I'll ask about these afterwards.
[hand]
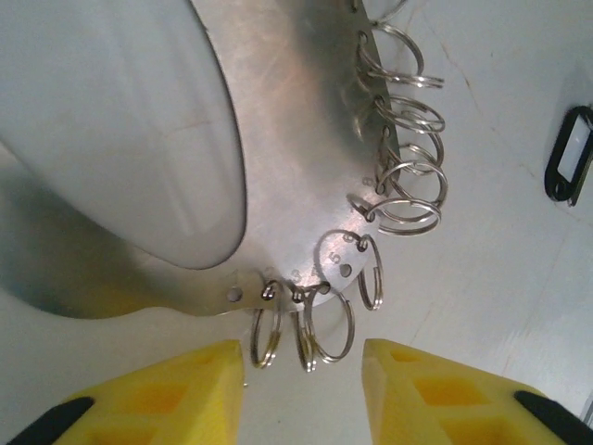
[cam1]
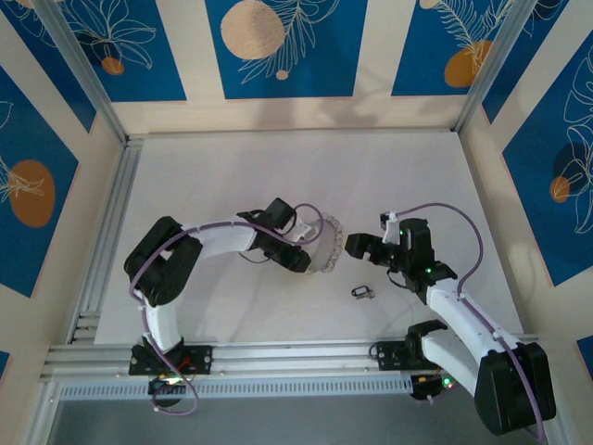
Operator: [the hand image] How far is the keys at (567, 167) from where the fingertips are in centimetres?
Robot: 16.3
